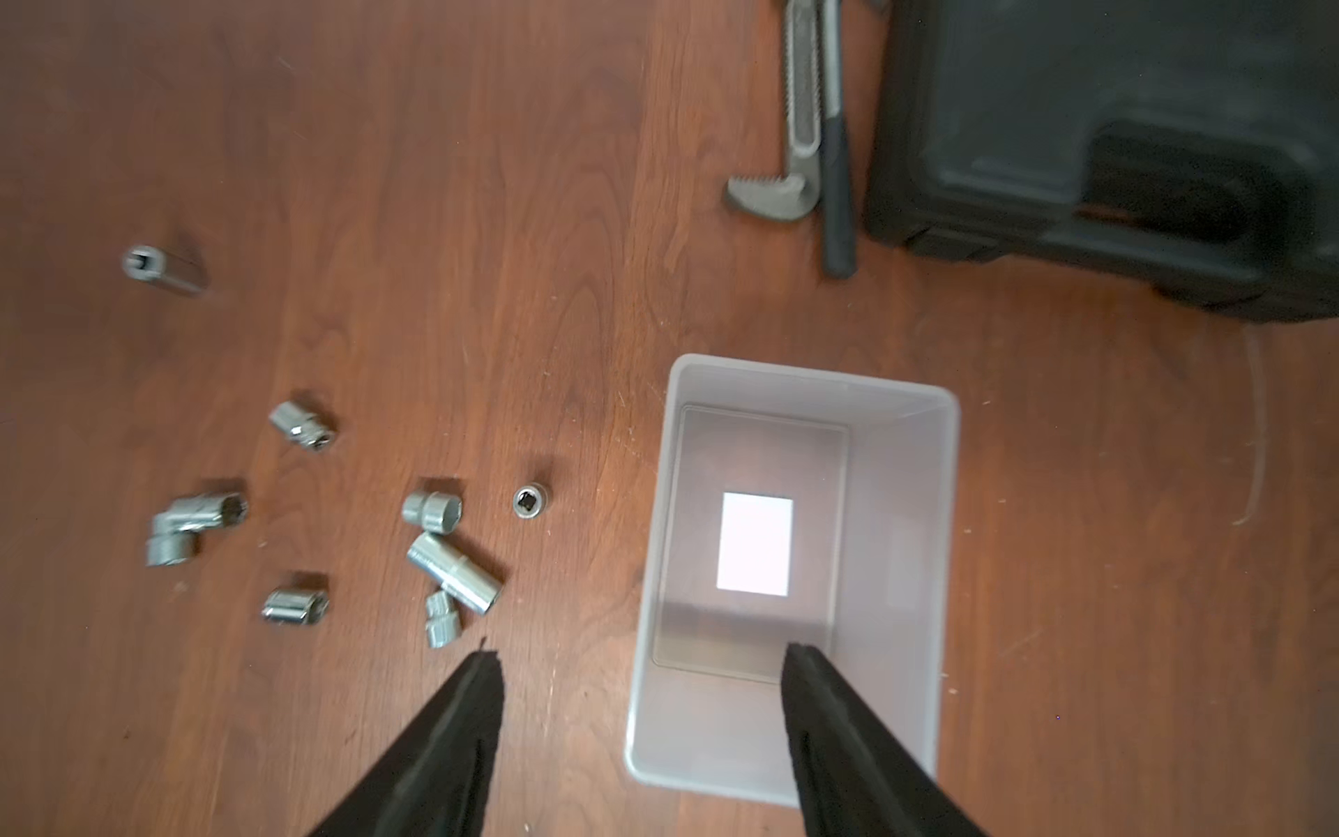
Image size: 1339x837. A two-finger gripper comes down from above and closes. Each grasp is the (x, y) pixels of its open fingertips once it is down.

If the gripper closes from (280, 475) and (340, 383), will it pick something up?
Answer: Yes

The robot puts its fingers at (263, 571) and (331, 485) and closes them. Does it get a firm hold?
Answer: No

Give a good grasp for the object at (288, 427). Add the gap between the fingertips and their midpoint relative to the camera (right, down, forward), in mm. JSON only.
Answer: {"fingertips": [[287, 455], [331, 398]], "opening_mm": 37, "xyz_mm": [-189, 8, 262]}

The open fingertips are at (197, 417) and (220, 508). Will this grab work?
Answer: No

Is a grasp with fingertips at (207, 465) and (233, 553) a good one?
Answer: Yes

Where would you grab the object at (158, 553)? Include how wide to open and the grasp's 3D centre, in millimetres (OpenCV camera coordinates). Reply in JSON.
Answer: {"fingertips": [[190, 478], [213, 572]], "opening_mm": 51, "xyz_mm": [-244, 58, 257]}

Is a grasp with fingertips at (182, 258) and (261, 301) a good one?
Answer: No

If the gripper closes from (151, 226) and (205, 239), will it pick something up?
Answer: No

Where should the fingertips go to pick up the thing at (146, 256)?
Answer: [[122, 262], [206, 282]]

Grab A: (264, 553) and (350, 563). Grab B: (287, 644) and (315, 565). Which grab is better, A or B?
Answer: B

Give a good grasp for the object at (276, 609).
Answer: [[288, 641], [311, 566]]

